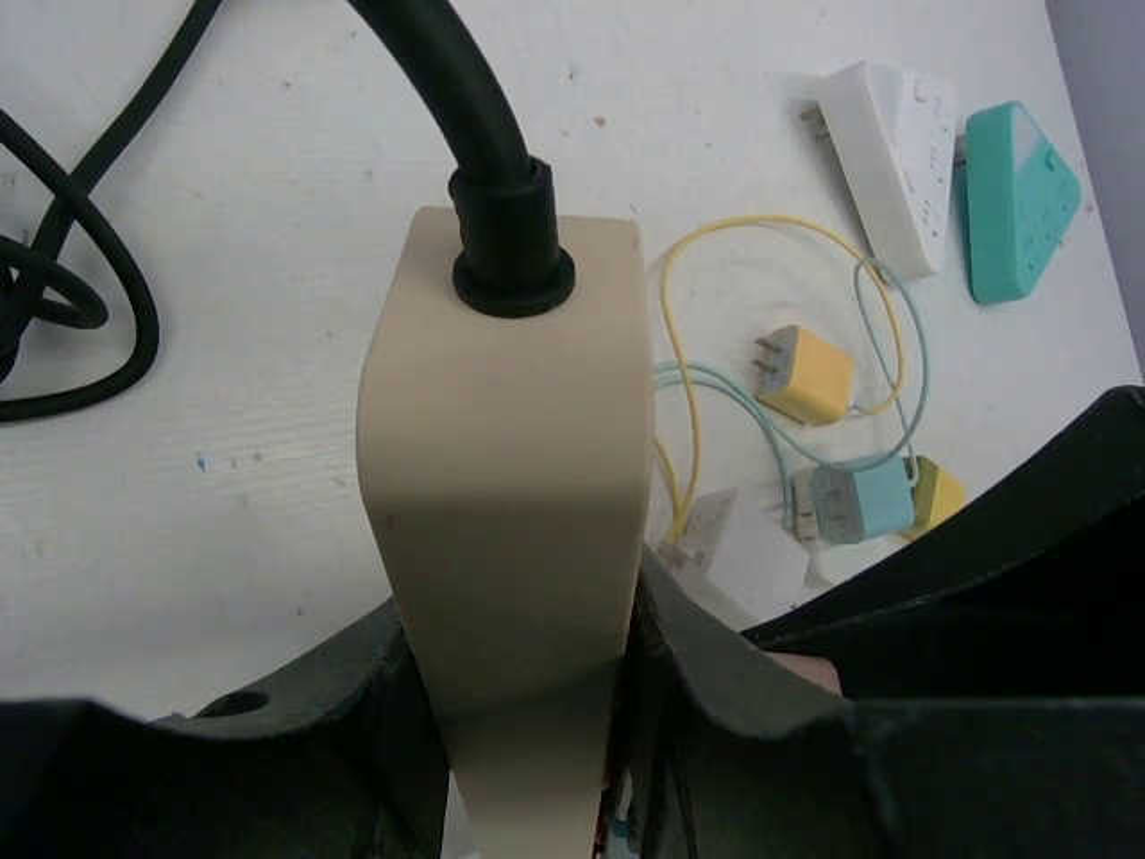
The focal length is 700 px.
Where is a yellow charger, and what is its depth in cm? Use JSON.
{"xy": [809, 374], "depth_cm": 36.5}
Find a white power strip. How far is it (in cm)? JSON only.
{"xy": [891, 117], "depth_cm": 40.6}
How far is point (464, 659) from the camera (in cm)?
9.3
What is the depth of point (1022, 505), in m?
0.126
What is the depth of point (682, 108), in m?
0.385
